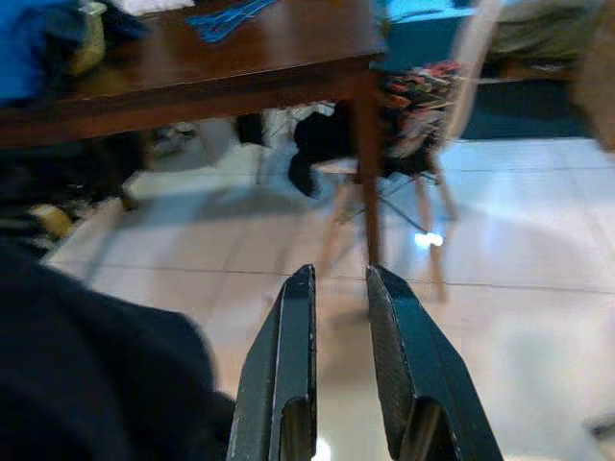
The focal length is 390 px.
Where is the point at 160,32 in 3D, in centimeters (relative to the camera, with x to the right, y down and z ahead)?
(-34.3, -46.2, 92.8)

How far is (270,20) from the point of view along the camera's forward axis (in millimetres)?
848

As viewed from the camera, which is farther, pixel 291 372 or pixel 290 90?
pixel 290 90

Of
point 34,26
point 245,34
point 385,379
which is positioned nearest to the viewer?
point 385,379

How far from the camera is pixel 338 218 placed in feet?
3.384

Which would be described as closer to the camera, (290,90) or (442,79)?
(290,90)

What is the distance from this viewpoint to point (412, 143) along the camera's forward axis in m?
0.784

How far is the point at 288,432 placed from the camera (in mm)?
66

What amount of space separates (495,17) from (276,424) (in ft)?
2.666

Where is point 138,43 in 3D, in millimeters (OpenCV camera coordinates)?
(-369, -406, 866)

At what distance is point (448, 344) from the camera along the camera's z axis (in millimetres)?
77

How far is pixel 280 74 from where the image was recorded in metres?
0.592

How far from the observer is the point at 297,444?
6.7cm

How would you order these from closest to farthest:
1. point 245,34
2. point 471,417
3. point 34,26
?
point 471,417 < point 34,26 < point 245,34

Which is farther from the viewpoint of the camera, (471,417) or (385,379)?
(385,379)

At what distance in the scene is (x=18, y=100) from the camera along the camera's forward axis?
0.637 m

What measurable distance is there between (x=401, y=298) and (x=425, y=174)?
0.726m

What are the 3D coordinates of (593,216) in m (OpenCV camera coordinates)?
(0.850, -0.037, 1.175)

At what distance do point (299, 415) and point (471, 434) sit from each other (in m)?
0.028

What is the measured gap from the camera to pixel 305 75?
0.593m

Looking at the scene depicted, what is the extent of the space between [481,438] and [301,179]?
887 mm

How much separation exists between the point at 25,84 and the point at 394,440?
756 mm

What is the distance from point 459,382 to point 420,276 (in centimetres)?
108.4
